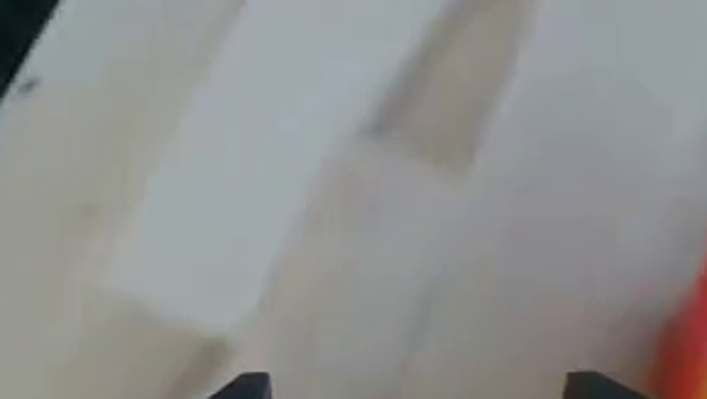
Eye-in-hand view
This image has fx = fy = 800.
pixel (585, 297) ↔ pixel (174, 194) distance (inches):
4.6
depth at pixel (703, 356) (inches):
6.2
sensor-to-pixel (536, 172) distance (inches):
9.0
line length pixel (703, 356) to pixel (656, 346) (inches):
2.3
